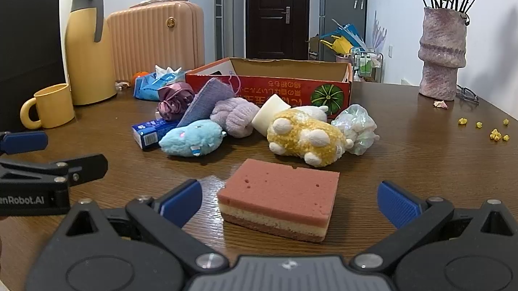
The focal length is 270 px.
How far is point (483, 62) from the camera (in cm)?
68.3
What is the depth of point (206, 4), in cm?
309.7
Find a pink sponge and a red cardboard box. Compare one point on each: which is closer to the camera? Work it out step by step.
Pink sponge: pixel (279, 199), depth ≈ 22.0 cm
Red cardboard box: pixel (268, 84), depth ≈ 48.0 cm
Depths: 22.0 < 48.0
Closer to the camera: pink sponge
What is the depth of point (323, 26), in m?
3.048
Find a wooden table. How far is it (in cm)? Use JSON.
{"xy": [435, 165], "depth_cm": 33.2}
